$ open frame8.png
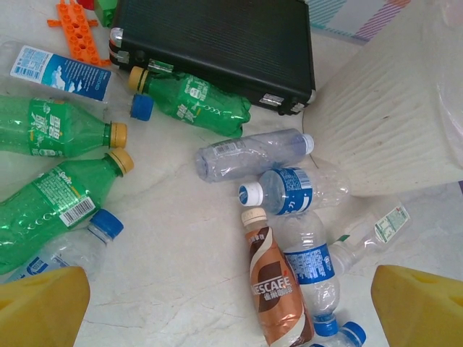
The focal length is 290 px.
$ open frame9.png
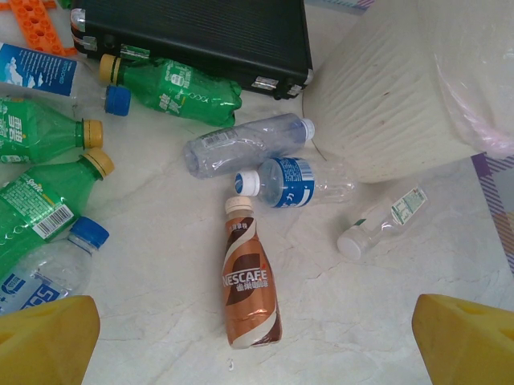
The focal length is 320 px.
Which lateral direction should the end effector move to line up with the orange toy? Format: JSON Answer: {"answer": "left"}
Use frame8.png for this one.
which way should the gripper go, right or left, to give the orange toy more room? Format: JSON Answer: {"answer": "right"}
